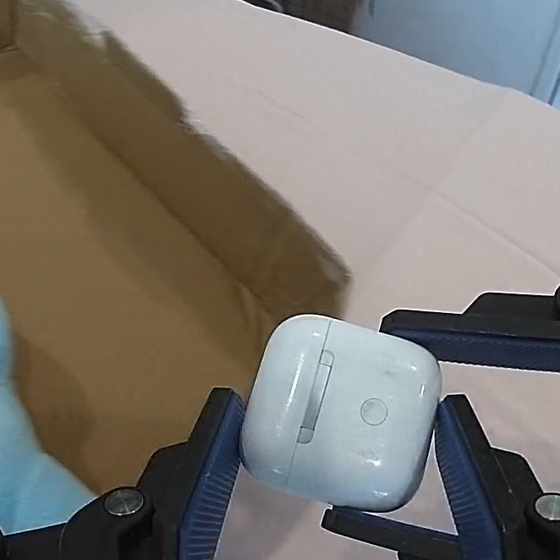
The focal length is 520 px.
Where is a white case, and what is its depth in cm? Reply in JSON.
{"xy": [339, 416], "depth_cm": 13.3}
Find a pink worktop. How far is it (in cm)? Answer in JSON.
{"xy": [414, 171], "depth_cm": 43.4}
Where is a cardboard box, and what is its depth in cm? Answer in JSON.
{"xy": [161, 138], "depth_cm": 26.8}
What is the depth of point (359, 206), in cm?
39.4
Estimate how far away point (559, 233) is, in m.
0.408
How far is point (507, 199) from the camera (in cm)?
42.8
